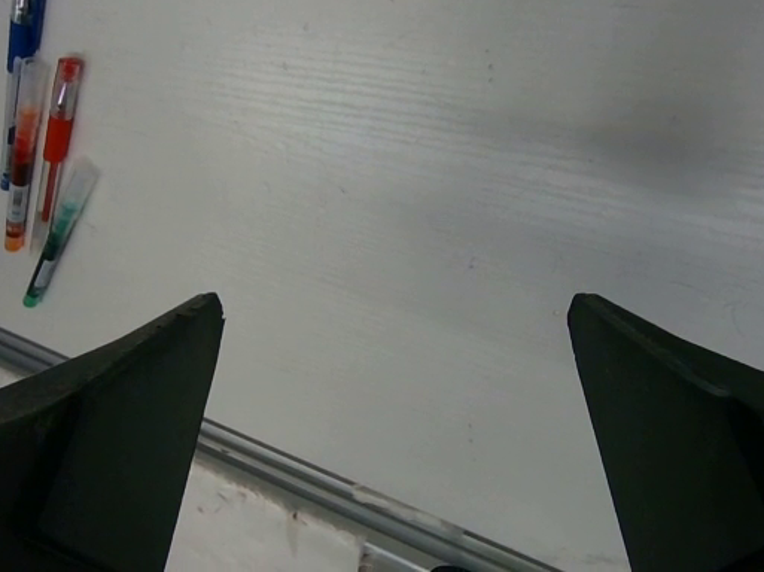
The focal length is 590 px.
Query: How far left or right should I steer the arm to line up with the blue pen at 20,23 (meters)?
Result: 0.187 meters left
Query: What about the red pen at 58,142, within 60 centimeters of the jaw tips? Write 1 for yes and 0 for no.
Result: 1
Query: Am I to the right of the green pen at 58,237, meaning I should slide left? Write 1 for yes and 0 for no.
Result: 1
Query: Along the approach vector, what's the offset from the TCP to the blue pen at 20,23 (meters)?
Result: about 0.186 meters
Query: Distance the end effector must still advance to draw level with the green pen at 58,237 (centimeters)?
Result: about 14.4 centimeters
